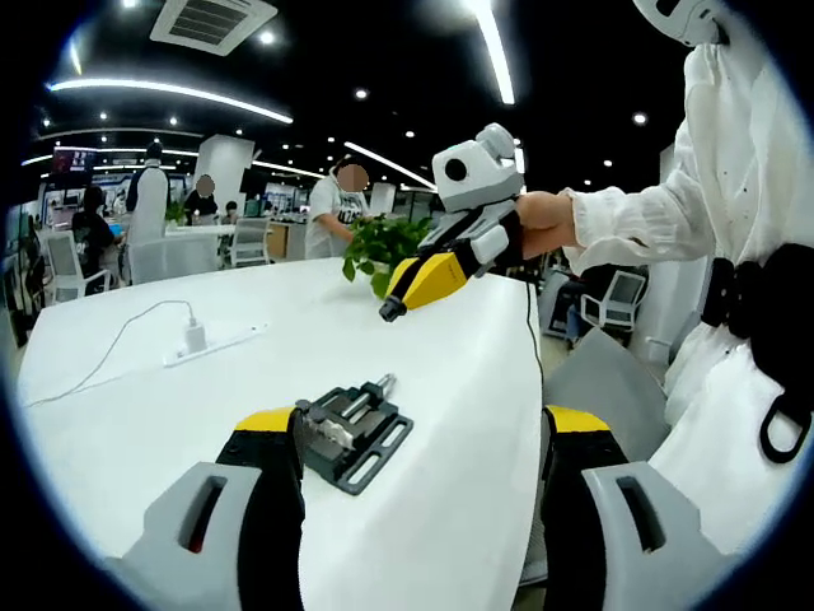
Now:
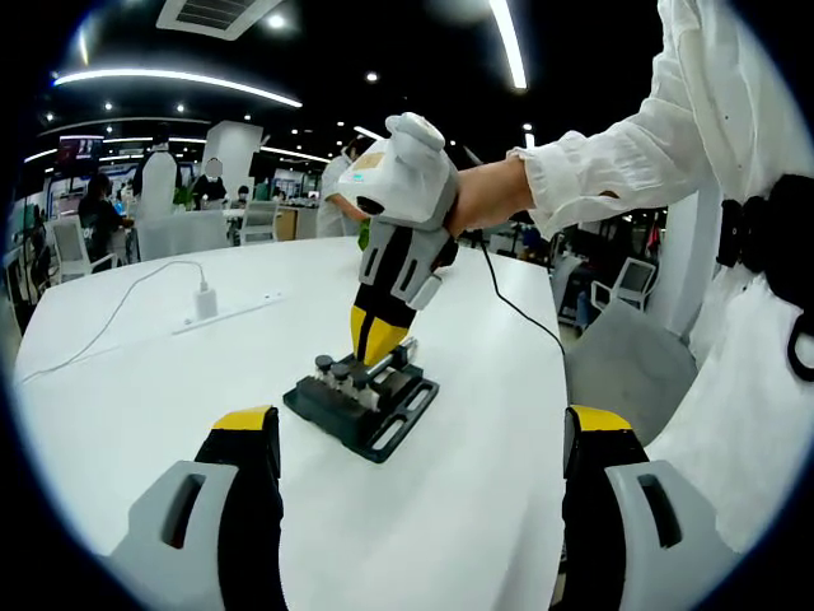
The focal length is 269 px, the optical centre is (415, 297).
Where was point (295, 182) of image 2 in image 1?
[287, 196]
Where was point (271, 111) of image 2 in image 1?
[262, 126]
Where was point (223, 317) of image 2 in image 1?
[212, 350]
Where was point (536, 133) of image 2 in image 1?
[524, 147]
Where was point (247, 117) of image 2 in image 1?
[239, 132]
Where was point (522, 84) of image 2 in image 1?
[510, 100]
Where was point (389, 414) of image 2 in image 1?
[365, 450]
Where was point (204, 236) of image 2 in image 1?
[194, 259]
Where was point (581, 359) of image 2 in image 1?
[561, 385]
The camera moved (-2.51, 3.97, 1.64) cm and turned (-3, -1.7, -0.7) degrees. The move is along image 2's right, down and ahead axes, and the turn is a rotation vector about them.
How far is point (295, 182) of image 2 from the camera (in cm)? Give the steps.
Same point in image 1: (287, 196)
Lens distortion: too large to triangulate
Estimated depth ~ 558.4 cm
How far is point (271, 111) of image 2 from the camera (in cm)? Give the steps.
Same point in image 1: (262, 126)
Lens distortion: too large to triangulate
Estimated depth ~ 381.1 cm
